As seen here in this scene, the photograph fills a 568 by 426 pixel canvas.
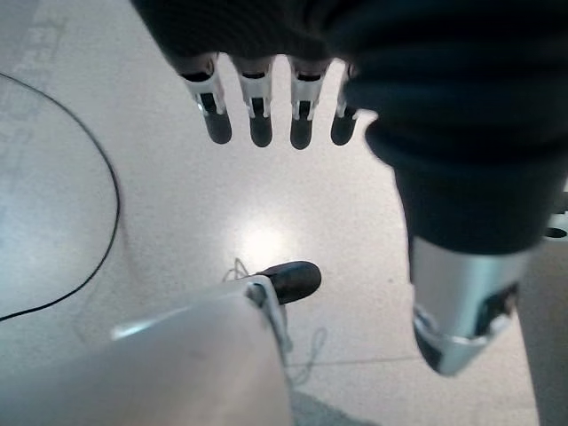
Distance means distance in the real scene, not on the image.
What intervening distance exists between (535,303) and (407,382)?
329 millimetres

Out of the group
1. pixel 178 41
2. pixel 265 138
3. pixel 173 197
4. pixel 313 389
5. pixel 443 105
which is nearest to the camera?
pixel 443 105

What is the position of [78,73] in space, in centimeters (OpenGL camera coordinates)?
(-47.8, 35.3, -62.1)

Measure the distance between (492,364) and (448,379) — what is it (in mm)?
98

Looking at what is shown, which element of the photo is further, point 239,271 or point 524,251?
point 239,271

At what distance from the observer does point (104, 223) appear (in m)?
0.526

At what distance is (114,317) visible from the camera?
480 mm

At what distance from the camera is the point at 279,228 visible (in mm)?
558

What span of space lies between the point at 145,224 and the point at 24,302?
235mm

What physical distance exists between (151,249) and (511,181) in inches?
21.99

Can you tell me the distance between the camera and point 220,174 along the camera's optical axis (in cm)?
58.1

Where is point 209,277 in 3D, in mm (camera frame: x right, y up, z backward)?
(-152, -90, -516)

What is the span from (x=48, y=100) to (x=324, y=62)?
74.6cm

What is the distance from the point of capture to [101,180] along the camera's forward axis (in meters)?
0.551

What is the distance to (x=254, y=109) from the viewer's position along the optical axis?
16.9 cm

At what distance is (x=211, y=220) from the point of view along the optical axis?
0.549 meters

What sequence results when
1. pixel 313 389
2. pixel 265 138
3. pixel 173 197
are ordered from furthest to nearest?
pixel 173 197 > pixel 313 389 > pixel 265 138

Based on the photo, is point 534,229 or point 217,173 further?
point 217,173

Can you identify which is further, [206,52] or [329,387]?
[329,387]

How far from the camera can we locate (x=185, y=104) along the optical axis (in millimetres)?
624

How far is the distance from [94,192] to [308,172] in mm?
431

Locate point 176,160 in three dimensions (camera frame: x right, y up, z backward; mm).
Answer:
(-239, 145, -580)

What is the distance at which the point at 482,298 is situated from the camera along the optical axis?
74 mm
